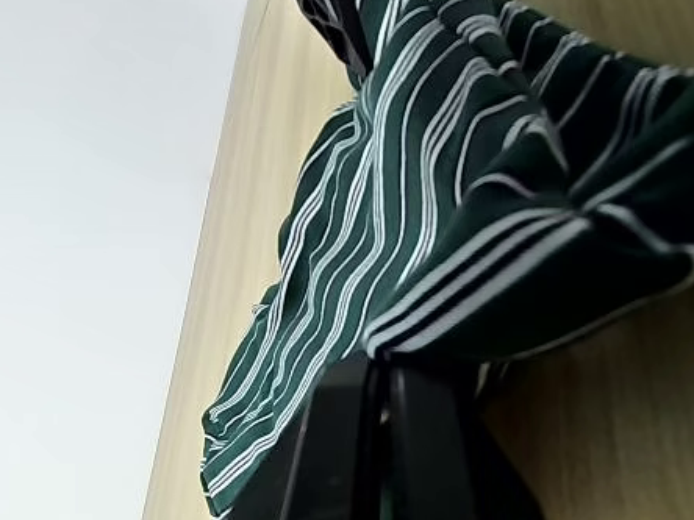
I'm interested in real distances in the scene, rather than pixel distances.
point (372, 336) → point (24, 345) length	0.636 m
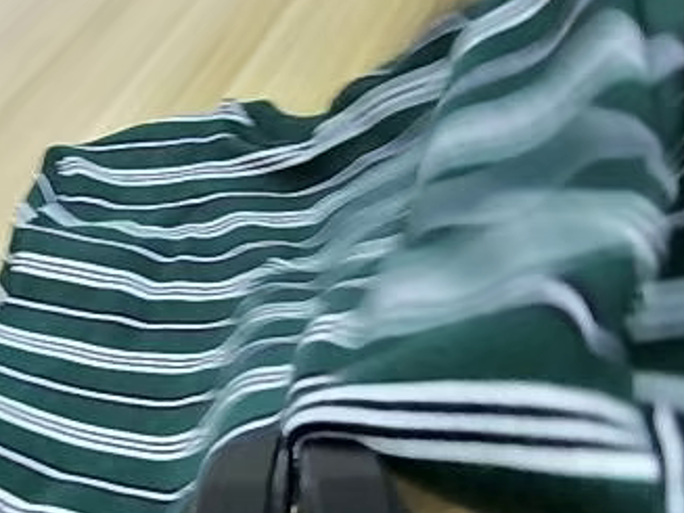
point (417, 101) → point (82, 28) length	0.335 m
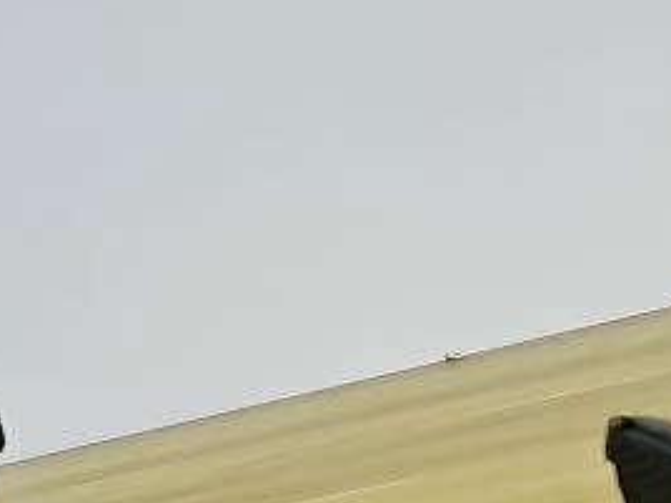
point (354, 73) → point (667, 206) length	0.308 m
